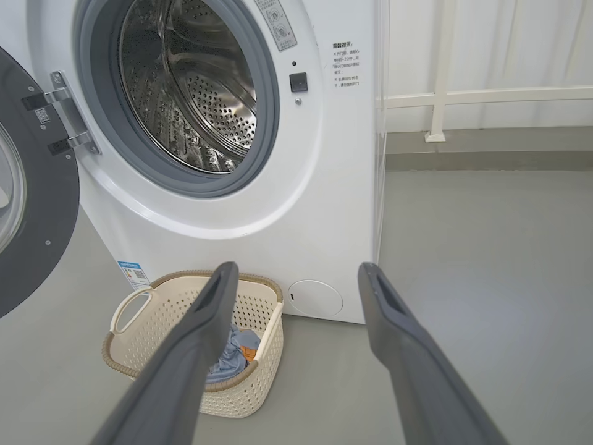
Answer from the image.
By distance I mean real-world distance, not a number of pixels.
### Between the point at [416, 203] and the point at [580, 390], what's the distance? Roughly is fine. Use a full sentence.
The estimated distance from the point at [580, 390] to the point at [416, 203] is 58 cm.

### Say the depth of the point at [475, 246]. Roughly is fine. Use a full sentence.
In this image, the depth of the point at [475, 246] is roughly 75 cm.

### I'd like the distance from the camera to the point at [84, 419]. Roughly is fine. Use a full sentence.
The distance from the camera to the point at [84, 419] comes out to 51 cm.

